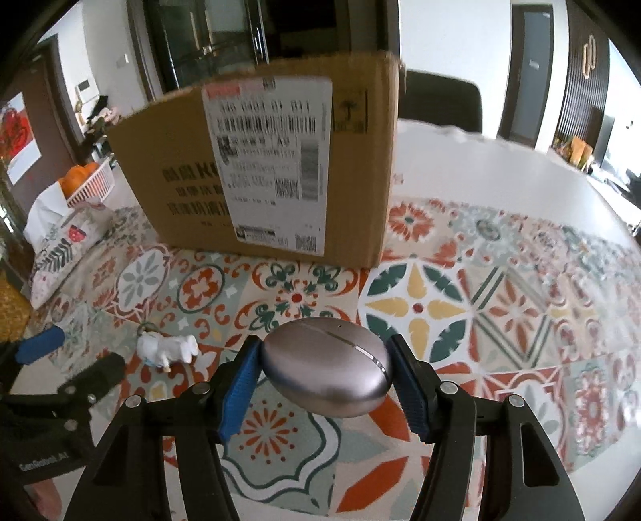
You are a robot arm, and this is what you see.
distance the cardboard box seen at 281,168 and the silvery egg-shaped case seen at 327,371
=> 0.112m
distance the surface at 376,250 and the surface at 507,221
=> 0.188m
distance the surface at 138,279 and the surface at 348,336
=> 0.244m
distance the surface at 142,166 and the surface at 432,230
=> 0.268m
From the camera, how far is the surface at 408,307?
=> 0.174m
